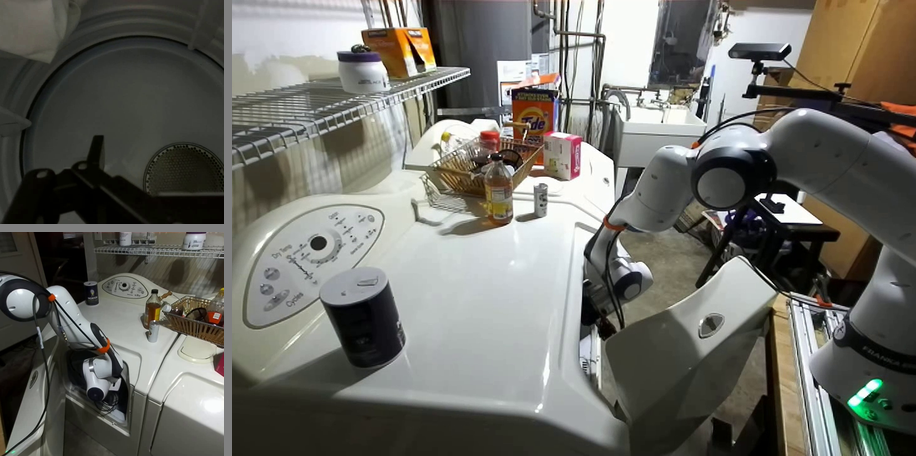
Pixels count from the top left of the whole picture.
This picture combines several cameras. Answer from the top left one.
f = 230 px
If I'm looking through this camera, how far away is pixel column 157, row 202?
a: 4.6 centimetres
b: 8.0 centimetres
c: 2.6 centimetres
d: 14.0 centimetres

b

From where this photo was taken, how far away is pixel column 27, row 201?
a: 6.4 centimetres
b: 9.1 centimetres
c: 4.5 centimetres

b

How much distance separates the camera from pixel column 180, row 206?
a: 22.1 centimetres
b: 35.5 centimetres
c: 13.8 centimetres
d: 8.6 centimetres

d

Along the viewing direction, how far away is pixel column 130, row 209?
a: 7.9 centimetres
b: 1.8 centimetres
c: 3.7 centimetres
d: 0.8 centimetres

a

What is the depth value of pixel column 98, row 175?
a: 10.5 centimetres
b: 38.5 centimetres
c: 20.1 centimetres
d: 73.9 centimetres

a

